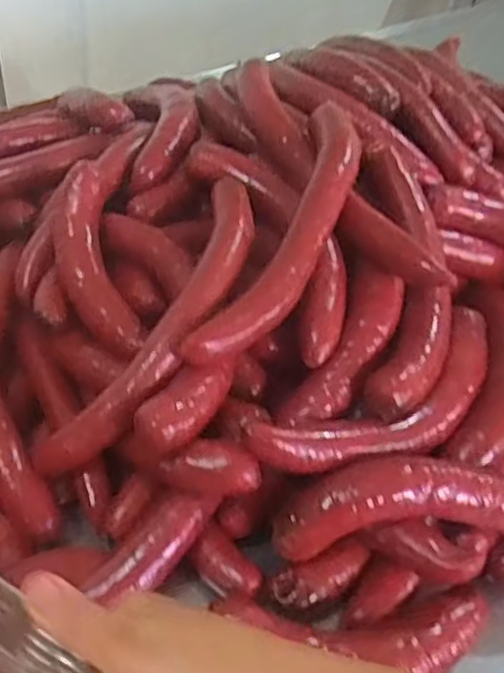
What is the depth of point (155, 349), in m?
0.520
